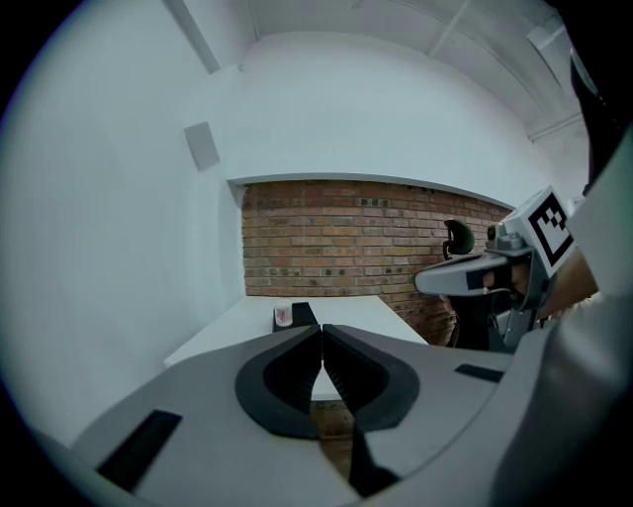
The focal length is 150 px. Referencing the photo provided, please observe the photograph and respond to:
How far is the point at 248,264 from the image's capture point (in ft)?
2.761

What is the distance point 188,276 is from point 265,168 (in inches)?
25.21

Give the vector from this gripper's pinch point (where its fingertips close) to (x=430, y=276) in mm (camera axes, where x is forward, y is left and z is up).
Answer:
(28, -113, 27)

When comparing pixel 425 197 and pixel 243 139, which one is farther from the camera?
pixel 425 197

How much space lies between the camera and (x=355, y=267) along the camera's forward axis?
851 mm

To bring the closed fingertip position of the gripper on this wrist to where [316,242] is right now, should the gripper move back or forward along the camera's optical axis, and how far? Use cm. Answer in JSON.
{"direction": "forward", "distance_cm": 73.1}

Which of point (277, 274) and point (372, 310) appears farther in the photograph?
point (277, 274)

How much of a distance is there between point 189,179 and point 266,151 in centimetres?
41.0

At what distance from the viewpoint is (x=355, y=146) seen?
659mm

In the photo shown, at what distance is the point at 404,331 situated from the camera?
465mm

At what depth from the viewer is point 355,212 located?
834 mm

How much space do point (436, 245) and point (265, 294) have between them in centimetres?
115.2

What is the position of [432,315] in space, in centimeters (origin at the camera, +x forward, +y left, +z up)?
(87.6, -82.3, -45.3)

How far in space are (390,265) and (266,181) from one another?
89.9cm

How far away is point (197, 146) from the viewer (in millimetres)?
505

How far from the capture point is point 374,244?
33.28 inches

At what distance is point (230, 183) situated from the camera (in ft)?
2.326

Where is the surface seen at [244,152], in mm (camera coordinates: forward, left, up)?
(646, 384, 525)

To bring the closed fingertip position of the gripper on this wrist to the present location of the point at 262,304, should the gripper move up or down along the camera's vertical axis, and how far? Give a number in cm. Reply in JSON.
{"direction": "down", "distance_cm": 22.1}

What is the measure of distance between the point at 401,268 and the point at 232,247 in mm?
991

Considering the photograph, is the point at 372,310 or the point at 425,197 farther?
the point at 425,197

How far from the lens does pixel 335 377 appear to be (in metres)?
0.090

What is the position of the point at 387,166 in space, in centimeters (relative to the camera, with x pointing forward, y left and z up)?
(67.2, -35.6, 44.5)

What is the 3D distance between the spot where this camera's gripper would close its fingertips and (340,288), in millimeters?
773

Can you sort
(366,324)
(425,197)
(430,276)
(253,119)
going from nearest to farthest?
(430,276) → (366,324) → (253,119) → (425,197)

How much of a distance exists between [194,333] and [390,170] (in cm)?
127.0

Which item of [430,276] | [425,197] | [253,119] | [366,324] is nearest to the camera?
[430,276]
